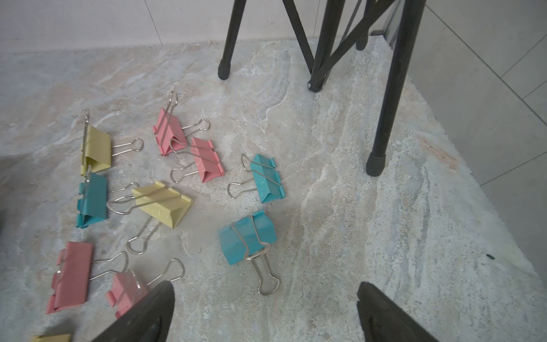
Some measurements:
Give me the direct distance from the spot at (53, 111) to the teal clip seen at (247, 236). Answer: Approx. 350 millimeters.
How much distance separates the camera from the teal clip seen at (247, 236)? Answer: Approx. 174 millimeters.
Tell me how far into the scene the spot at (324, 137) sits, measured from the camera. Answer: Approx. 257 millimeters.
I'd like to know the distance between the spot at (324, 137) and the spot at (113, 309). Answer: Approx. 282 millimeters.
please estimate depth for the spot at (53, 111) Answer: Approx. 285 millimeters.
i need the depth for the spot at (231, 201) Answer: Approx. 216 millimeters.
